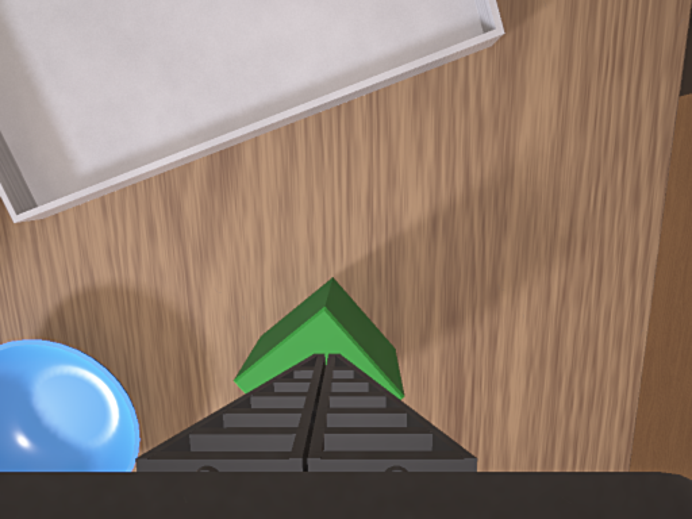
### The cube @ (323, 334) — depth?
7.7 inches

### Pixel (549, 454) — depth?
10.6 inches

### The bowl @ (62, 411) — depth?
10.7 inches

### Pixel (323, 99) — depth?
8.3 inches

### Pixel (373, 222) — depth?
9.6 inches

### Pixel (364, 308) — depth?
10.0 inches

